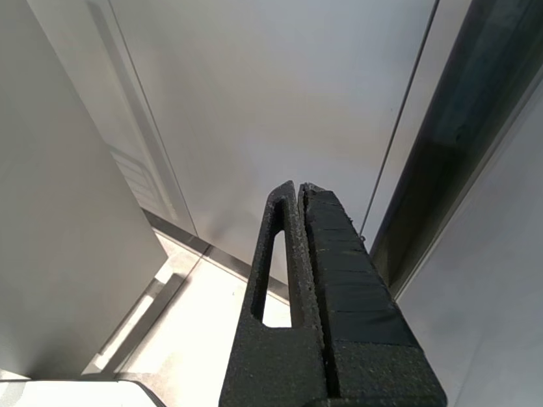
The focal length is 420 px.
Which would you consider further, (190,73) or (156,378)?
(156,378)

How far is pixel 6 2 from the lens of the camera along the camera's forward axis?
0.353 metres

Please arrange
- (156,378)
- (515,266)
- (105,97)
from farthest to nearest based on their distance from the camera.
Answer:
(156,378), (105,97), (515,266)

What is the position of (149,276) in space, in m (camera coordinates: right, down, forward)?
(-0.247, 0.147, 0.822)

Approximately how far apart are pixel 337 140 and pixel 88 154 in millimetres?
321

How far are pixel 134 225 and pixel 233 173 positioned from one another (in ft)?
0.778

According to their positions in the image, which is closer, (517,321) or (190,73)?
(517,321)

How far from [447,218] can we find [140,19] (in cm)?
34.3

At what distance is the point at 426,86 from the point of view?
0.314 meters

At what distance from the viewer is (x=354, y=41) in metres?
0.313

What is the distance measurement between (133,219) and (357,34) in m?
0.497

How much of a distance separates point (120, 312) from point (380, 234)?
21.08 inches

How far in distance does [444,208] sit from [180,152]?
1.303 ft

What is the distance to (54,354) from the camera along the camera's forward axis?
65.6 centimetres

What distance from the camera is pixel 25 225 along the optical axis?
48.3 cm

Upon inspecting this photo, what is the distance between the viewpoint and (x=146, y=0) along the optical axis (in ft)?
1.270

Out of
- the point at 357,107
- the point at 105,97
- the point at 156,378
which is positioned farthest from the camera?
the point at 156,378

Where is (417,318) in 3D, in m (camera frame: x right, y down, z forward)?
(0.142, 0.113, 0.403)

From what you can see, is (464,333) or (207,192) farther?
(207,192)

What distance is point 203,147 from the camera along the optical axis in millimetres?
549

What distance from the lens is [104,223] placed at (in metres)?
0.614

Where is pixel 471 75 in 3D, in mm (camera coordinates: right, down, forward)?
(141, -90, 293)

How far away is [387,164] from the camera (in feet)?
1.312
